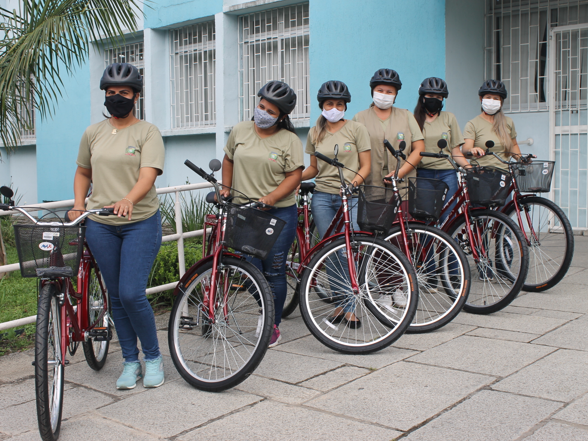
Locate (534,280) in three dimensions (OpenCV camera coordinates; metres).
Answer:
(2.24, 0.56, 6.09)

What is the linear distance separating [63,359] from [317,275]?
1821 millimetres

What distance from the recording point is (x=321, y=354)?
4.34m

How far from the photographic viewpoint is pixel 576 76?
8922mm

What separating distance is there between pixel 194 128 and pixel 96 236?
258 inches

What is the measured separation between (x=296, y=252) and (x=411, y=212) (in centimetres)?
100

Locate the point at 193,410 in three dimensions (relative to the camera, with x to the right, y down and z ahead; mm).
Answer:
(-527, 1000, 3405)

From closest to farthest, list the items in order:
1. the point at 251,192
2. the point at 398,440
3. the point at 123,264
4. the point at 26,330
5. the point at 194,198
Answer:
the point at 398,440 → the point at 123,264 → the point at 251,192 → the point at 26,330 → the point at 194,198

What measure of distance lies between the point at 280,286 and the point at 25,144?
10.1 metres

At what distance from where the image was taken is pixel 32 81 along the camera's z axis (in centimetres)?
651

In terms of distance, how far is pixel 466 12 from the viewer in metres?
8.85

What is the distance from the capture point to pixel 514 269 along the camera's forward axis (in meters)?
5.39

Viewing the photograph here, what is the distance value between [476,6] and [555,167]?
2.50 m

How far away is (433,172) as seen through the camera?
595 cm

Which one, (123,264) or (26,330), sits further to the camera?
(26,330)

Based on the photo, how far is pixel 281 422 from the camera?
3.20m

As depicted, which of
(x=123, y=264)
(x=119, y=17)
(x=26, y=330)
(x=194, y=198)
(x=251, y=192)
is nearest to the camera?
(x=123, y=264)

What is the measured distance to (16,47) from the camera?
6.22 meters

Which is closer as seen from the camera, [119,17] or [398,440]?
[398,440]

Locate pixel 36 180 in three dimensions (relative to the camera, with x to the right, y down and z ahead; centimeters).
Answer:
(-507, -78, 1272)

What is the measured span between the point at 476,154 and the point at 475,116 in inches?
147

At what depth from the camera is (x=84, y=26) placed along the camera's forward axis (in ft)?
22.6
